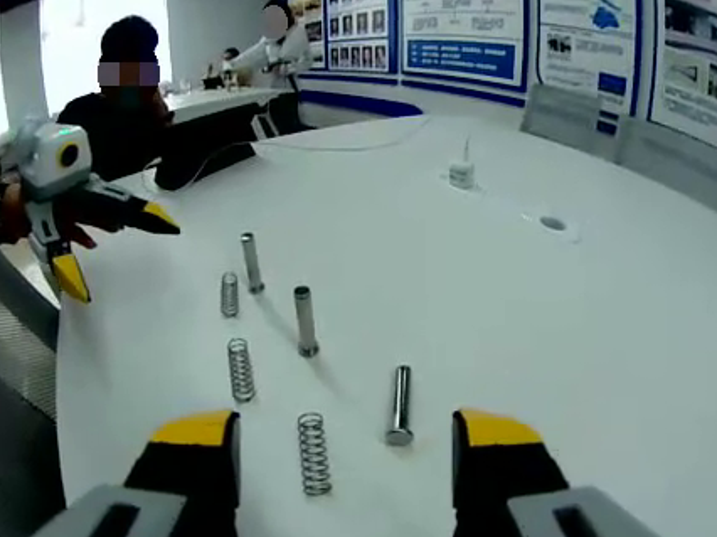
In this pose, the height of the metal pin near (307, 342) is 5.7cm.
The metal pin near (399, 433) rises 1.6cm from the table.
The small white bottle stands 4.0cm high.
